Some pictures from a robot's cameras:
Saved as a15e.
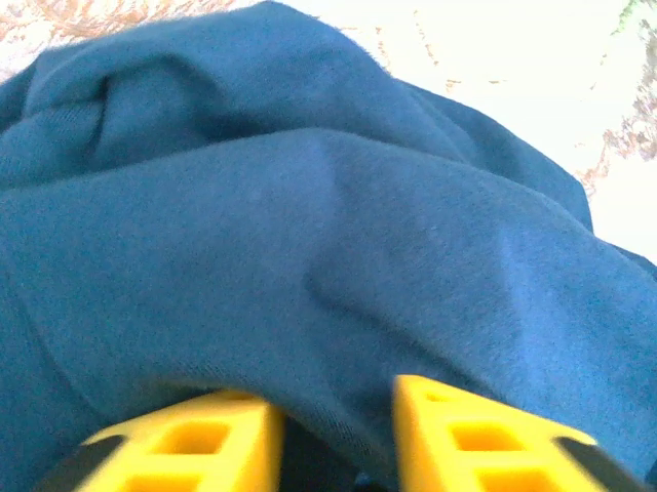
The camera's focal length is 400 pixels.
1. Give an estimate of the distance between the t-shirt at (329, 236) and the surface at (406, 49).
14.2 centimeters
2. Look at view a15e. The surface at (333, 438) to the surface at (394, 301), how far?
3.0 centimeters
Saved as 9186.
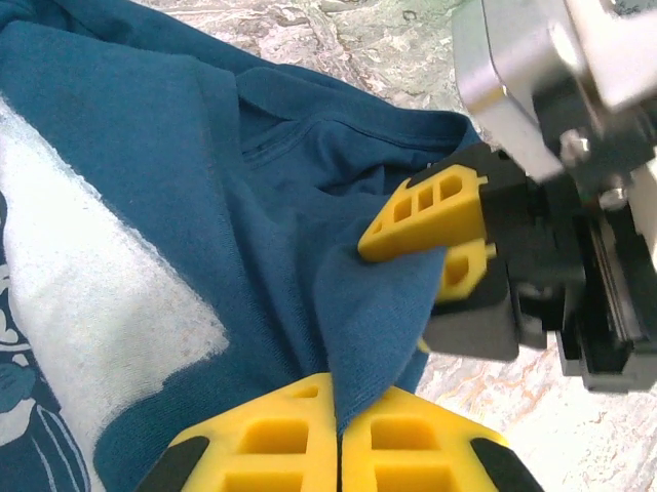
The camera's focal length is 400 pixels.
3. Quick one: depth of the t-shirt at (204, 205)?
16.1 centimeters
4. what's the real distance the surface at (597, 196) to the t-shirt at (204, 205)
13.3 centimeters
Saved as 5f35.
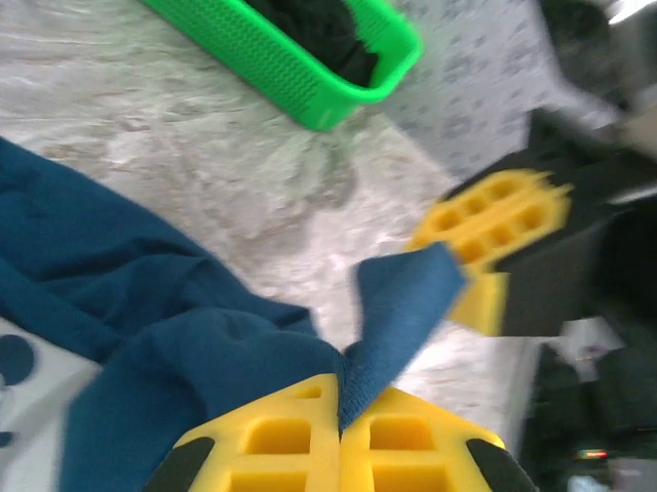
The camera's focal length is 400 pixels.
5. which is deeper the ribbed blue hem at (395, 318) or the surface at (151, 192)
the surface at (151, 192)
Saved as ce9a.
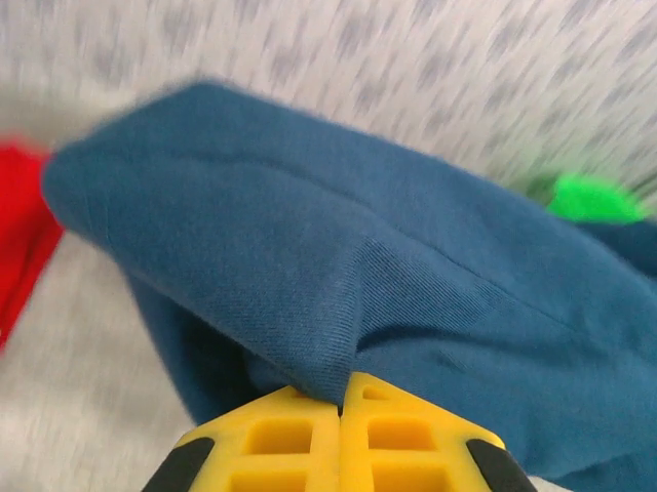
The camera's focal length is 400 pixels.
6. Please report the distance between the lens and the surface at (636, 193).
76.8 centimeters
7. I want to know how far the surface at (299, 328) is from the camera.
7.7 centimeters
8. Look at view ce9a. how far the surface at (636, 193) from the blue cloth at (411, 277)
88.3 centimeters
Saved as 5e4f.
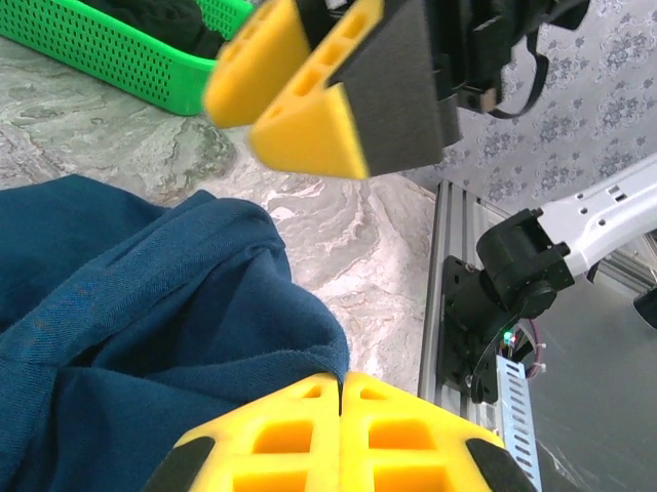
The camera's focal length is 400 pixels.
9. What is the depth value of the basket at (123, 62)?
46.3 centimeters
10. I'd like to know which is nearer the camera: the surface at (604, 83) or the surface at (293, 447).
the surface at (293, 447)
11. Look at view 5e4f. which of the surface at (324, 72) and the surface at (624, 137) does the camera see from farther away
the surface at (624, 137)
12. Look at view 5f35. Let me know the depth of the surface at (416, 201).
54.2 centimeters
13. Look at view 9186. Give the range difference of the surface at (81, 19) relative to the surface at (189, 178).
4.9 centimeters
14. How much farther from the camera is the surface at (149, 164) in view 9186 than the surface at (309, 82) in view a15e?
4.4 centimeters
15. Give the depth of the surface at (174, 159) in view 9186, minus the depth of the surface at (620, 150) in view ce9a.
-51.3 centimeters
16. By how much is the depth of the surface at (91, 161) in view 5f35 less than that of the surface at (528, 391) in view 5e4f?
10.0 centimeters
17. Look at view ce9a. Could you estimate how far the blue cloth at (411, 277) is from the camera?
10.0 centimeters
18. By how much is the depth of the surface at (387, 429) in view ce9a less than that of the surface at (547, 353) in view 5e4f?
44.2 centimeters
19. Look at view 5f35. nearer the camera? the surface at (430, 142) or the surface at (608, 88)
the surface at (608, 88)
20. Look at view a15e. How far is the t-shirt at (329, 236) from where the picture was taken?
8.8 centimeters
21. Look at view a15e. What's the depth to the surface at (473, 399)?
7.7 centimeters
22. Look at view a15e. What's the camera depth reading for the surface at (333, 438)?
7.8 centimeters
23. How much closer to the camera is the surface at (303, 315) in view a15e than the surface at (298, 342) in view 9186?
6.8 centimeters
